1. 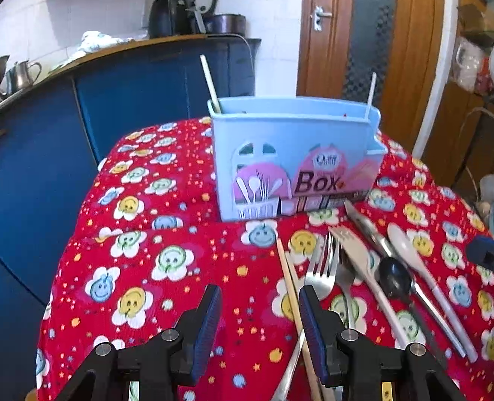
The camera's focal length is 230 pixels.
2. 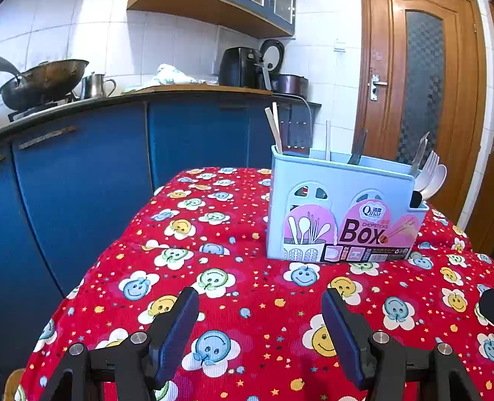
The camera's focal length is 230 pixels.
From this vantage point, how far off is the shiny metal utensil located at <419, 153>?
Roughly 23.0cm
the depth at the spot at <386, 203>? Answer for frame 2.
Roughly 20.3cm
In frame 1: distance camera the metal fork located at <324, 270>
Roughly 17.5cm
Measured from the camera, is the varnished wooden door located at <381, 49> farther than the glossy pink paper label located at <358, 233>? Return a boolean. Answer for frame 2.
True
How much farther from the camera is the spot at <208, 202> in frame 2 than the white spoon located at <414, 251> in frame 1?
17.7cm
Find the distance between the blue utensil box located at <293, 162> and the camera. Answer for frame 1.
Roughly 20.2cm
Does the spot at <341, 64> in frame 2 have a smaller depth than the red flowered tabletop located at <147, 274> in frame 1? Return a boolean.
False
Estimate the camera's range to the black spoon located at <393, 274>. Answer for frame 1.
Roughly 15.9cm
